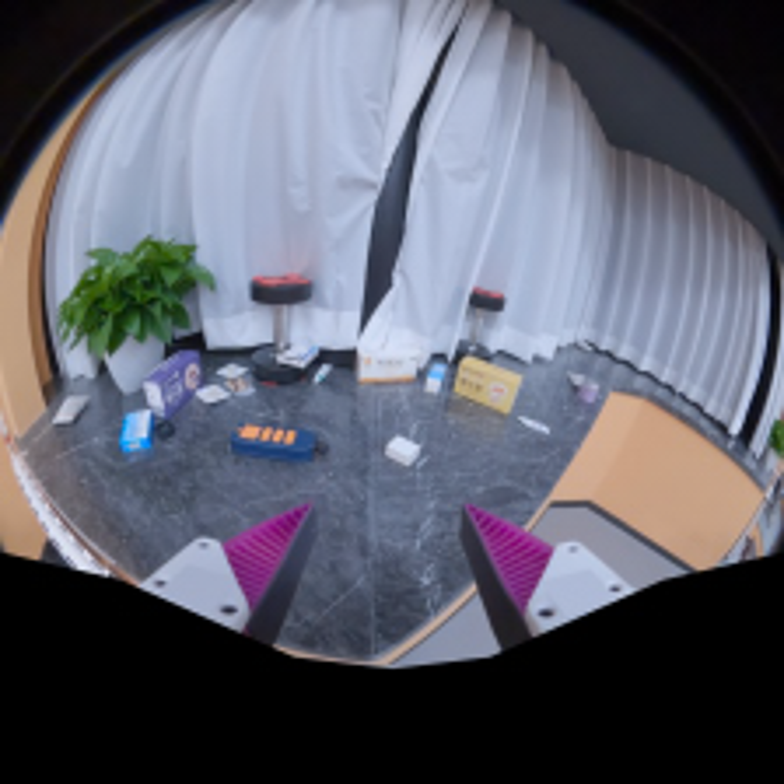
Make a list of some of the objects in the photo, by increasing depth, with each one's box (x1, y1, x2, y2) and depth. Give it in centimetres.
1. dark blue power strip: [231, 424, 318, 462], 51.4 cm
2. purple box: [144, 350, 203, 420], 55.4 cm
3. white small box: [385, 438, 420, 466], 58.0 cm
4. black stool: [252, 273, 312, 385], 65.7 cm
5. yellow box: [455, 357, 522, 413], 80.0 cm
6. white curtain: [360, 0, 612, 360], 80.5 cm
7. cardboard box: [357, 350, 420, 382], 86.4 cm
8. black stool: [455, 287, 504, 364], 94.4 cm

